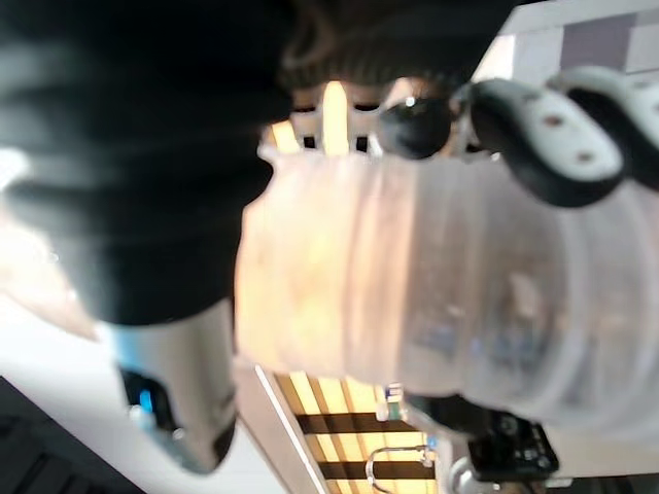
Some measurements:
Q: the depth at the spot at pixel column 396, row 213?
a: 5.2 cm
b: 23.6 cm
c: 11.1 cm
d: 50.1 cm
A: c
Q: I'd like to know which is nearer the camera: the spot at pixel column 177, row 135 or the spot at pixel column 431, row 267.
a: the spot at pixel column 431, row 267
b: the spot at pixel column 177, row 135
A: b
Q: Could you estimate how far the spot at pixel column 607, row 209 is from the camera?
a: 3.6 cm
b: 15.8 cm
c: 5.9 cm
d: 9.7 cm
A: d
